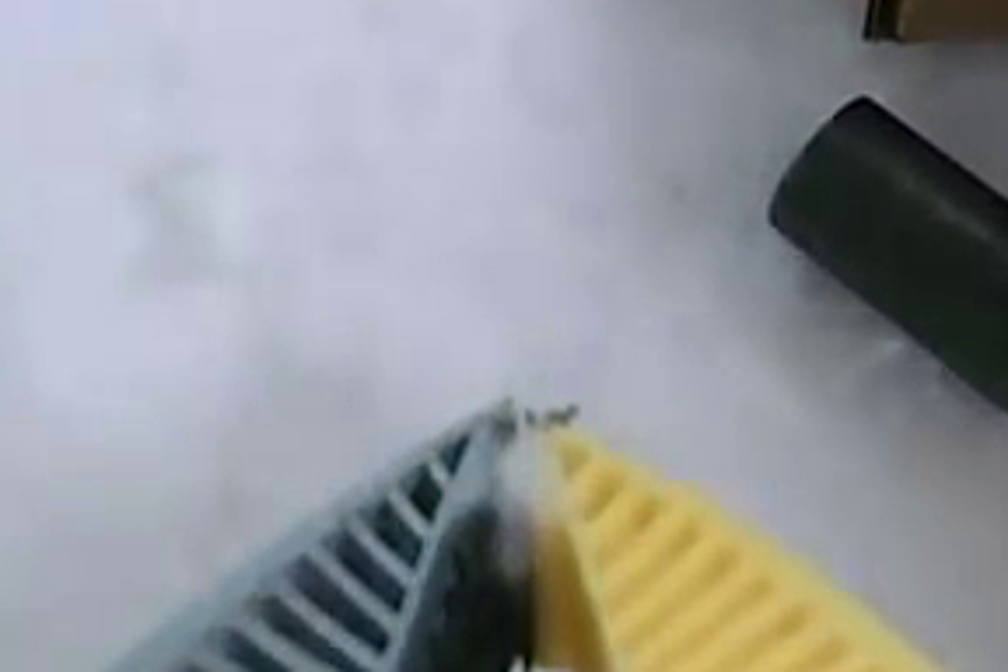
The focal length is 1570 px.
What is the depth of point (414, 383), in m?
0.187
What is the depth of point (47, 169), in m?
0.206
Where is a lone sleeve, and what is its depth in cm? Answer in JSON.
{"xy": [946, 253], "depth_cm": 17.2}
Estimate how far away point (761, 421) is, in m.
0.180
